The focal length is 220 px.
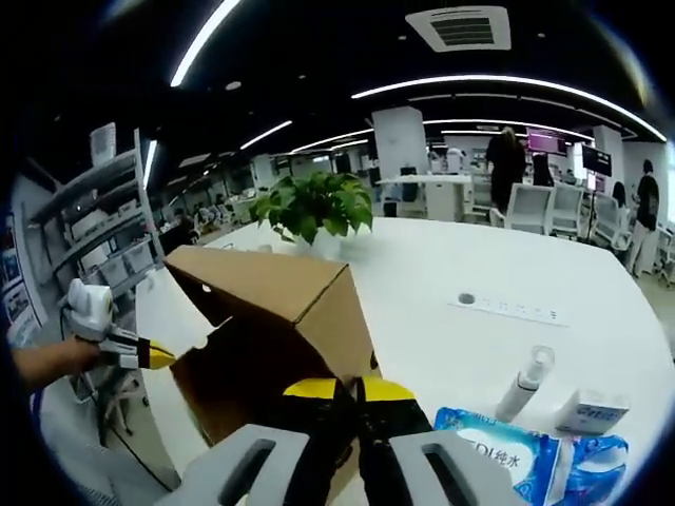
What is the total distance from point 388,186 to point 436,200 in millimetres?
1788

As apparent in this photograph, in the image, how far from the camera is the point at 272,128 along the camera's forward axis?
14.687 feet

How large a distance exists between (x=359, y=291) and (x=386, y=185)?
425.6 cm

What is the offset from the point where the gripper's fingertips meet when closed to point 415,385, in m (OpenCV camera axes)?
(0.086, 0.110, 0.153)

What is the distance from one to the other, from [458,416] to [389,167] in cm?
573.8

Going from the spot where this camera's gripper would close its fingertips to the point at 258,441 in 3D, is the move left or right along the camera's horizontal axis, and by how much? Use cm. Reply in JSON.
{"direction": "left", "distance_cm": 3.8}

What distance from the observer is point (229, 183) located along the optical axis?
5232 millimetres

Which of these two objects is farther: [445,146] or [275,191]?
[445,146]

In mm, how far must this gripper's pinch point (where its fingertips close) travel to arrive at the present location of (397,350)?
247

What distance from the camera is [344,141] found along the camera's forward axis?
17.670ft

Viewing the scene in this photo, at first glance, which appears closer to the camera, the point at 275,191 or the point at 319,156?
the point at 275,191

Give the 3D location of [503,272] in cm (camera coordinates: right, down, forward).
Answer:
(41.9, 0.5, 49.4)

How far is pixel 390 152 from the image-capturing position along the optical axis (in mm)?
4988

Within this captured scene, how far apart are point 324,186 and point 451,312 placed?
45.5cm

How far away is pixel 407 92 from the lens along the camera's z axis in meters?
3.70

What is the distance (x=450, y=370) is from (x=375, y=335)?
150 mm

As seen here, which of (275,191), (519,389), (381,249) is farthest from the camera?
(381,249)

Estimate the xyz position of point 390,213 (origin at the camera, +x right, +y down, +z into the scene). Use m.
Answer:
(0.814, -1.073, 4.051)

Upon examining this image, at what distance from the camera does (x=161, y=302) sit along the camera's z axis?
2.146 feet

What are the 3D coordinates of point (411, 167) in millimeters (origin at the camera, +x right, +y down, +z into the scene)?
(1502, -2417, 4663)

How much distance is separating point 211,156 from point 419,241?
633.7 cm

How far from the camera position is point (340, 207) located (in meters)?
0.61

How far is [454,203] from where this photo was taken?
2.74 meters

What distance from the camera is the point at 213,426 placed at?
8.44 inches

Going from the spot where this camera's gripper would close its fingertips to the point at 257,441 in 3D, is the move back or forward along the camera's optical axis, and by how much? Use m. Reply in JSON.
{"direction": "back", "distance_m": 0.079}

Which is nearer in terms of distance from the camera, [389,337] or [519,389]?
[519,389]

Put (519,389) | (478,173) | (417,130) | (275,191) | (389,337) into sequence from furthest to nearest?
(417,130) → (478,173) → (275,191) → (389,337) → (519,389)
